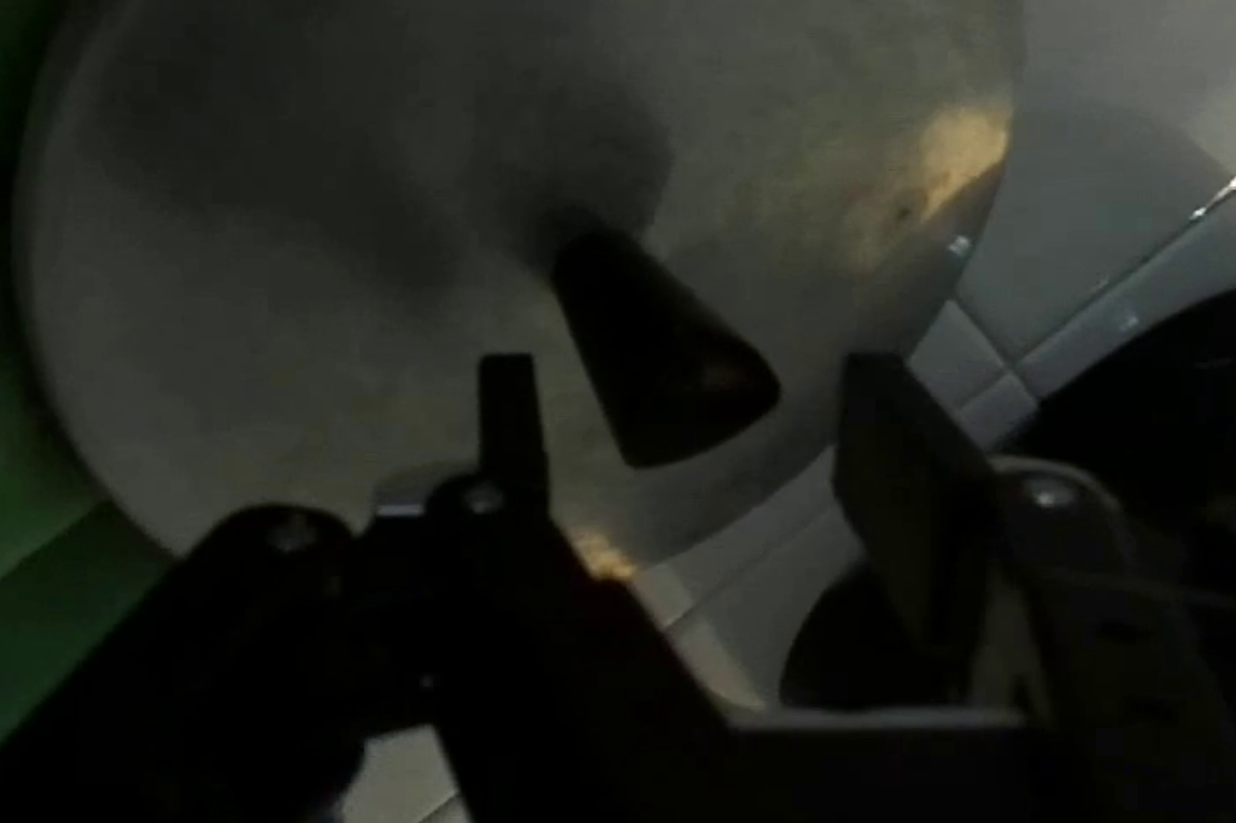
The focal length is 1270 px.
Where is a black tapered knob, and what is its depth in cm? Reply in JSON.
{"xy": [649, 344], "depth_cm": 15.8}
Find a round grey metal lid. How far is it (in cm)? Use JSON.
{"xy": [325, 50], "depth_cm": 15.3}
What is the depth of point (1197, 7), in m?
0.23
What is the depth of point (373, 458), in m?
0.19
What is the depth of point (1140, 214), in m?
0.26
